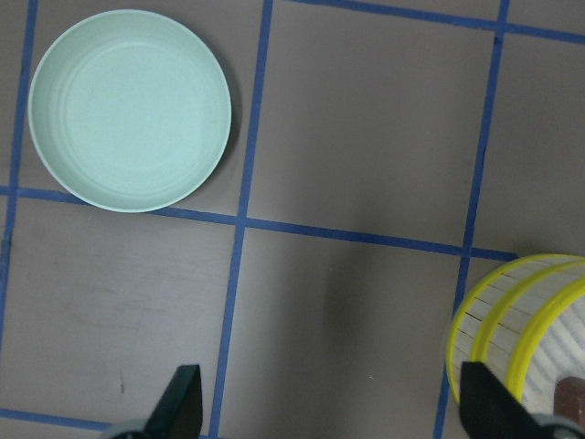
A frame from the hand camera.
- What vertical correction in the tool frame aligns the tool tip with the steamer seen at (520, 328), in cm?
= 5.0 down
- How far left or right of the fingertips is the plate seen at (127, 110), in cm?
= 18.7 to the left
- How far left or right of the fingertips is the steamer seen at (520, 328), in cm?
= 17.2 to the right
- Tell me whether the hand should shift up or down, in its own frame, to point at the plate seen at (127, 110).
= up
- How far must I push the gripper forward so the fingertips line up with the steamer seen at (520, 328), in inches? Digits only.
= 7.1
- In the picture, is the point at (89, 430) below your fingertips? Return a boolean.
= true
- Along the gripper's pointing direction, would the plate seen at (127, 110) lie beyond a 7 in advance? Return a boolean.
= true
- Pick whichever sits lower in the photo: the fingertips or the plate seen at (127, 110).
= the fingertips
